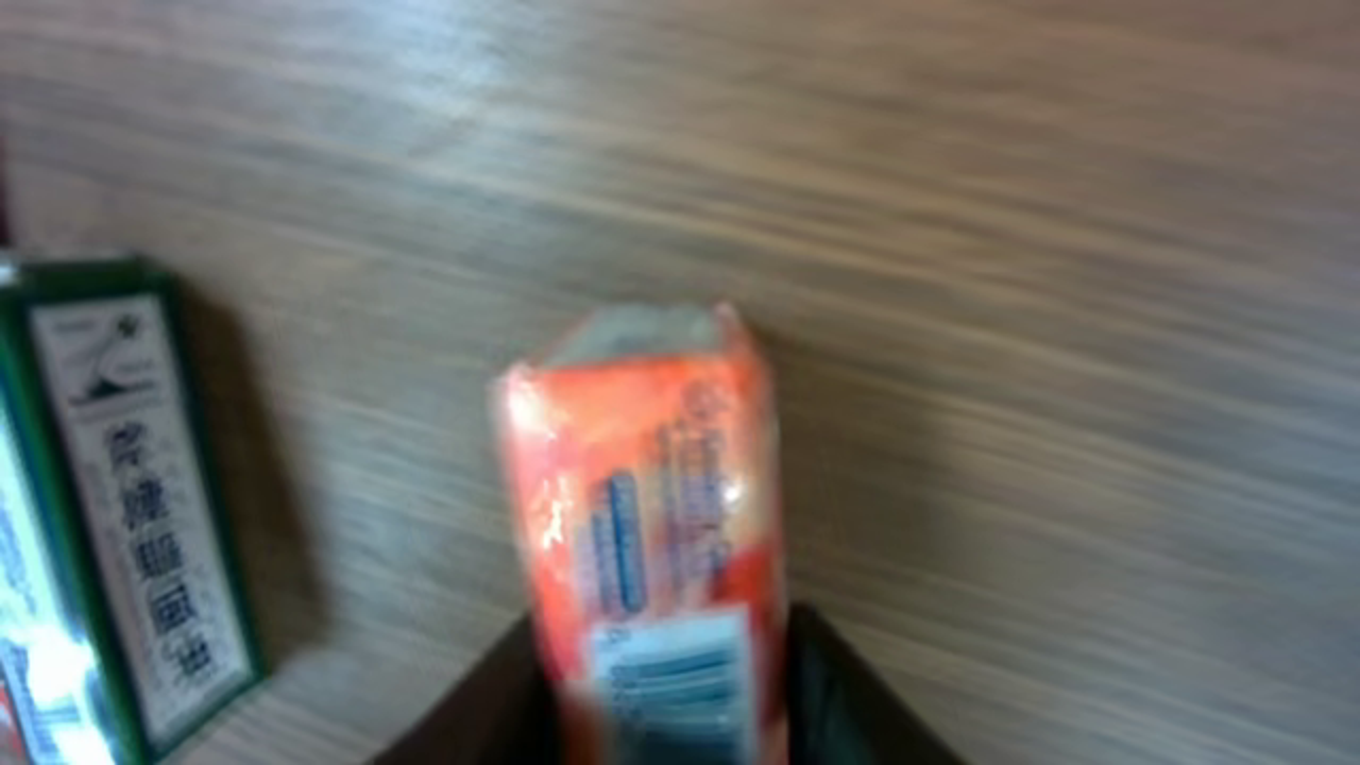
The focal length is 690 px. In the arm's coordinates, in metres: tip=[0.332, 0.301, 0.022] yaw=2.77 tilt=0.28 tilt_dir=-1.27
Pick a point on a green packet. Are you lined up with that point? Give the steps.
Green packet: at (130, 651)
Going straight down, the gripper lands at: (672, 633)
Gap right in the picture ≈ -0.101 m
Gap up in the picture ≈ -0.020 m
Picture right, in the arm's axes = (cos(yaw), sin(yaw)) = (cos(2.77), sin(2.77)) = (-0.932, 0.363)
Picture up, in the arm's axes = (-sin(yaw), cos(yaw)) = (-0.363, -0.932)
Move = gap right * picture right + gap up * picture up = -0.101 * (-0.932, 0.363) + (-0.020) * (-0.363, -0.932) = (0.101, -0.018) m
Target = tip + move = (0.332, 0.301) + (0.101, -0.018) = (0.433, 0.283) m
Length of the move = sqrt(0.101^2 + (-0.018)^2) = 0.103 m
Lined up (within 0.02 m)? 0.103 >= 0.02, so no
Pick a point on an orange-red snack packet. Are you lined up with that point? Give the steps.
Orange-red snack packet: at (634, 413)
Going straight down, the gripper lands at: (672, 633)
Gap right in the picture ≈ -0.001 m
Gap up in the picture ≈ 0.036 m
Picture right, in the arm's axes = (cos(yaw), sin(yaw)) = (cos(2.77), sin(2.77)) = (-0.932, 0.363)
Picture up, in the arm's axes = (-sin(yaw), cos(yaw)) = (-0.363, -0.932)
Move = gap right * picture right + gap up * picture up = -0.001 * (-0.932, 0.363) + 0.036 * (-0.363, -0.932) = (-0.012, -0.034) m
Target = tip + move = (0.332, 0.301) + (-0.012, -0.034) = (0.320, 0.267) m
Length of the move = sqrt((-0.012)^2 + (-0.034)^2) = 0.036 m
Lined up (within 0.02 m)? 0.036 >= 0.02, so no
